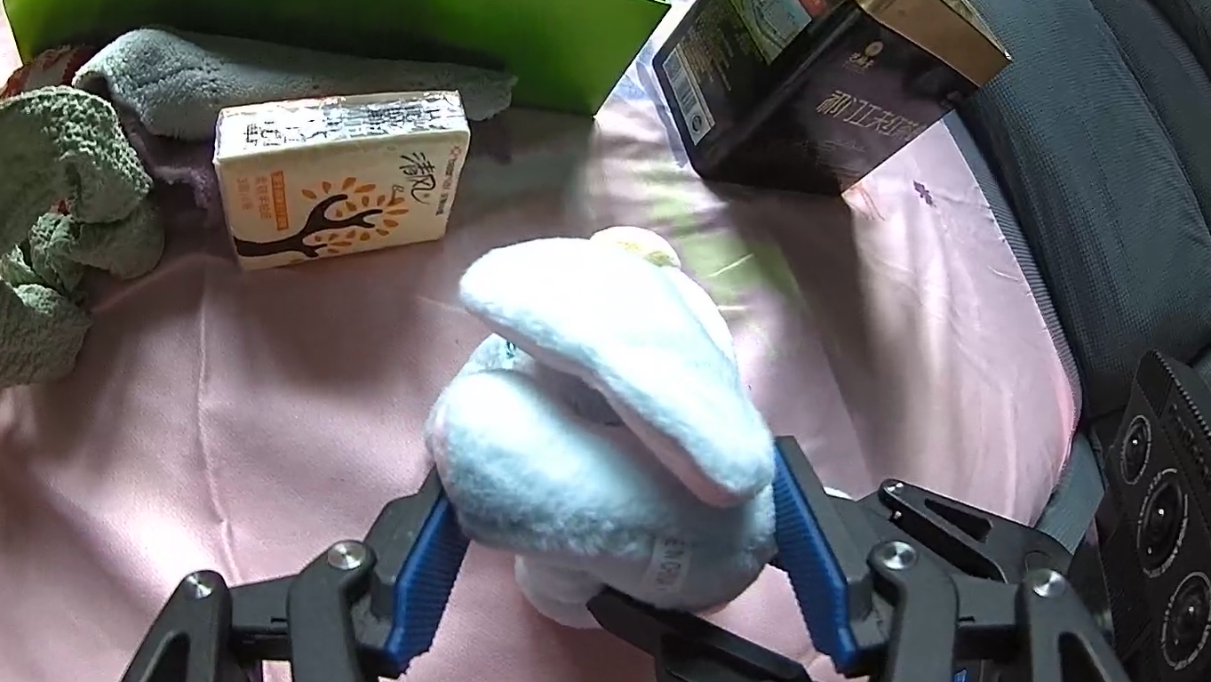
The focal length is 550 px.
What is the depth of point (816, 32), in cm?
19.3
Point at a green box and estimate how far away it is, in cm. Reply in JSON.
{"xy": [579, 28], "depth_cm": 19.2}
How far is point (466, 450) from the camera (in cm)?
9.5
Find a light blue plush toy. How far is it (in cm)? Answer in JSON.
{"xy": [599, 441], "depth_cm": 10.0}
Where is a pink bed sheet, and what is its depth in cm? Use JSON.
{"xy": [234, 425], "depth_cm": 12.5}
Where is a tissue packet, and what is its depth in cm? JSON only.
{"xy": [362, 172], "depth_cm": 13.4}
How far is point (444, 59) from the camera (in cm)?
18.8
